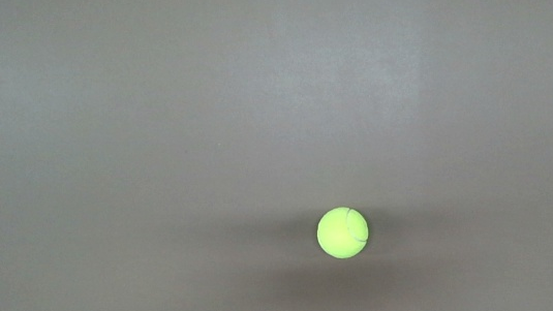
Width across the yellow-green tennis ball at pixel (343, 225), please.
My estimate is 62 millimetres.
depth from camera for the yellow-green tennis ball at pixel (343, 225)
I'd say 496 millimetres.
